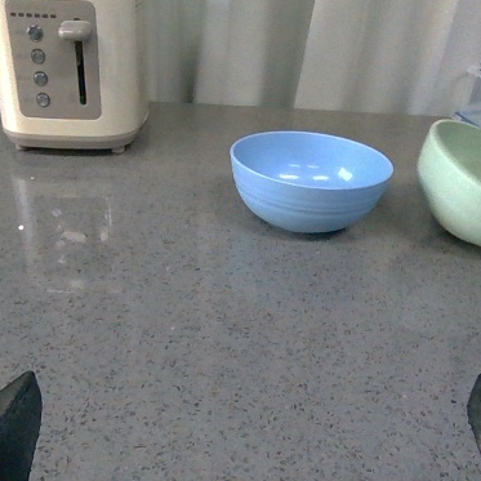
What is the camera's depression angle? 28°.
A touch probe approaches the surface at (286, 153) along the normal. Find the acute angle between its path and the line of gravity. 72°.
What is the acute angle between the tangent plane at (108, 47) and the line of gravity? 0°.
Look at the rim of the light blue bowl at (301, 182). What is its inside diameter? 0.129 meters.
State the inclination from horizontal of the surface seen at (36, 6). 88°.
